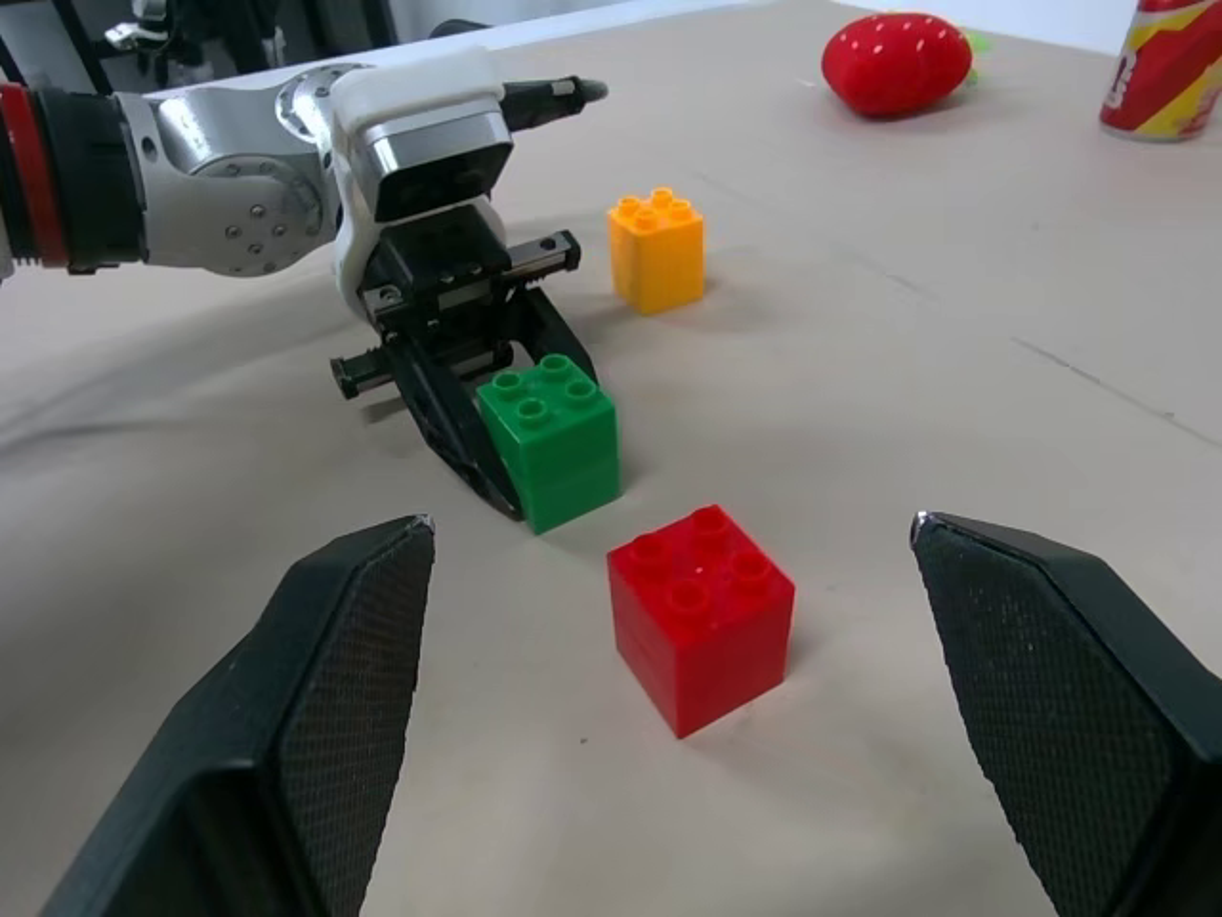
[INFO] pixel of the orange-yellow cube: (657,249)
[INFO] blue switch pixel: not in this picture
